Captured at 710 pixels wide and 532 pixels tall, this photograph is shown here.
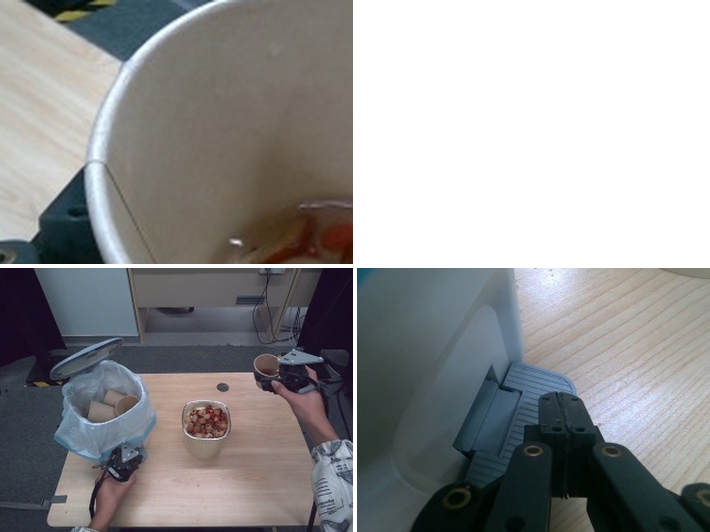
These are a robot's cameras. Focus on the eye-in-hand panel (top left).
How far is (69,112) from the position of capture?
487mm

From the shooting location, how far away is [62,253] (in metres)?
0.077

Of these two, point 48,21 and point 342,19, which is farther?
point 48,21

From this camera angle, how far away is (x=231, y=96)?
4.12 inches

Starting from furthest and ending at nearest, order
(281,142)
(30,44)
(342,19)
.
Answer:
(30,44)
(281,142)
(342,19)

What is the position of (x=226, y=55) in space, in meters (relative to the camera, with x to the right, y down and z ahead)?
(0.010, -0.015, 0.097)

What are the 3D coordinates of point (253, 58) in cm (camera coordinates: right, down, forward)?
(1.6, -1.5, 10.1)

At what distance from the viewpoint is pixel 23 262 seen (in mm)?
70

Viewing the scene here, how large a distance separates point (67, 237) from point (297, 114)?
64 mm

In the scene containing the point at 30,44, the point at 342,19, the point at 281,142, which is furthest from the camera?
the point at 30,44

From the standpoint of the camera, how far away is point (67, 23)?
1.661 metres

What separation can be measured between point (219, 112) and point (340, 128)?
34 millimetres

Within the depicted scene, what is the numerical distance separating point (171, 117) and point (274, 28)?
0.027m

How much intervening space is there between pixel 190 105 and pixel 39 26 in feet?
1.707

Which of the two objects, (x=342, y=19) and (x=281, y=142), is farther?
(x=281, y=142)

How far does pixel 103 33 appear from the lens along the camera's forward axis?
1.661 meters

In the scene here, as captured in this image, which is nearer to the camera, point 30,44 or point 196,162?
point 196,162

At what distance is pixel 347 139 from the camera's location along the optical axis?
0.395 feet

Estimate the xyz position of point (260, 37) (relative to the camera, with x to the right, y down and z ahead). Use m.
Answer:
(0.017, -0.019, 0.098)

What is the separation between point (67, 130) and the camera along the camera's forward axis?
1.536 ft

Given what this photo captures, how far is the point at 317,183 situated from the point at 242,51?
54mm

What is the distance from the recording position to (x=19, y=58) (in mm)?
539

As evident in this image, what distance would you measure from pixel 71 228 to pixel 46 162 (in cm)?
37.6
